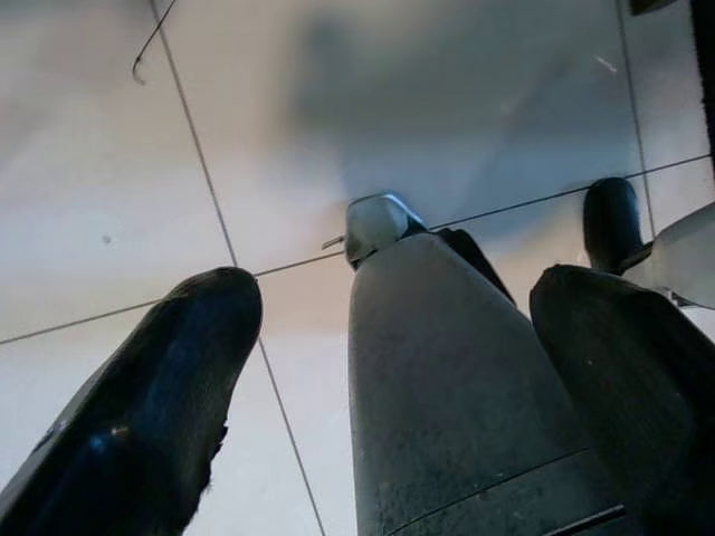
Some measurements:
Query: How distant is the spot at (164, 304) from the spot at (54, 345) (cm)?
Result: 67.5 cm or so.
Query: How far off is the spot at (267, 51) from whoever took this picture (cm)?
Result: 56.4 cm, roughly.
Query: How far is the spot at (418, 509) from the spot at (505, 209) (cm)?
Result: Estimated: 57.1 cm.
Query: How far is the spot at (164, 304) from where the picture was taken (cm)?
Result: Roughly 7.6 cm from the viewpoint.
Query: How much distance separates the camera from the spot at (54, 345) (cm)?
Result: 61.1 cm.
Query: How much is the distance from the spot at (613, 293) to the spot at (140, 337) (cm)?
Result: Somewhere around 7.7 cm.
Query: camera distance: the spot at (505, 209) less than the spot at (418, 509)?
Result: No
